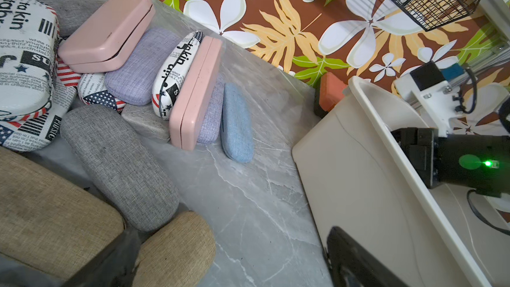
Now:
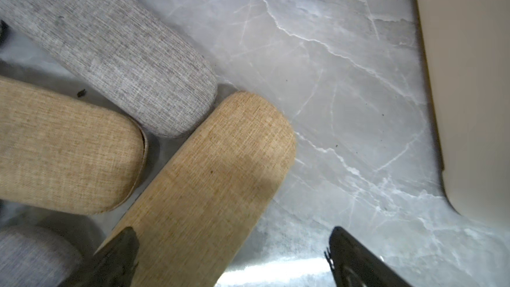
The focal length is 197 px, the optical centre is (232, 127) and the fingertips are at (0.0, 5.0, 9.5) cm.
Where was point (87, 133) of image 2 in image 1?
[96, 219]
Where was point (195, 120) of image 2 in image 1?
[161, 223]
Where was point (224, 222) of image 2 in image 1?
out of view
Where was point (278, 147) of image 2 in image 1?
[205, 250]
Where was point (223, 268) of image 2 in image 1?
out of view
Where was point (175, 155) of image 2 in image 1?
[145, 243]
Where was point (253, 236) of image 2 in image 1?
out of view
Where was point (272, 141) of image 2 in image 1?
[203, 245]
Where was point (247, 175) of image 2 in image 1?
[185, 265]
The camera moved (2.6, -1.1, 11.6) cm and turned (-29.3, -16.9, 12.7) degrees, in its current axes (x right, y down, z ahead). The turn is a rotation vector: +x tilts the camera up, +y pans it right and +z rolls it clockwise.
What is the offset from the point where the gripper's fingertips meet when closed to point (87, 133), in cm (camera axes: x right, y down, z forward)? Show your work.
In image 1: (96, 219)
Lens distortion: small
Without the rotation = (96, 219) rotated by (29.3, 16.9, -12.7) degrees = (186, 124)
Shift in x = 186 - 87 = 99 px
Pixels from centre = 186 - 232 = -46 px
Depth = (focal length * move right - pixels from centre * move ahead) / shift = (197 * 2.6 - (-46) * 11.6) / 99 = (512.2 - (-533.6)) / 99 = 1045.8 / 99 = 10.6 cm
Right of the camera = (x - centre x) * depth / focal length = (87 - 232) * 10.6 / 197 = -7.8 cm
Down from the camera = (y - centre y) * depth / focal length = (133 - 127) * 10.6 / 197 = 0.3 cm
From the fingertips = (right, down, depth) - fingertips = (-7.8, 0.3, 10.6) - (0.0, 5.0, 9.5) = (-7.8, -4.7, 1.1) cm
Would the fingertips close on that exact spot? no
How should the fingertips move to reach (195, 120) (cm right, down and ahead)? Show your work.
In image 1: (161, 223)
Lens distortion: small
Without the rotation = (161, 223) rotated by (29.3, 16.9, -12.7) degrees = (236, 119)
Shift in x = 236 - 195 = 41 px
Pixels from centre = 236 - 232 = 4 px
Depth = (focal length * move right - pixels from centre * move ahead) / shift = (197 * 2.6 - 4 * 11.6) / 41 = (512.2 - 46.4) / 41 = 465.8 / 41 = 11.4 cm
Right of the camera = (x - centre x) * depth / focal length = (195 - 232) * 11.4 / 197 = -2.1 cm
Down from the camera = (y - centre y) * depth / focal length = (120 - 127) * 11.4 / 197 = -0.4 cm
From the fingertips = (right, down, depth) - fingertips = (-2.1, -0.4, 11.4) - (0.0, 5.0, 9.5) = (-2.1, -5.4, 1.9) cm
Would the fingertips close on that exact spot? no
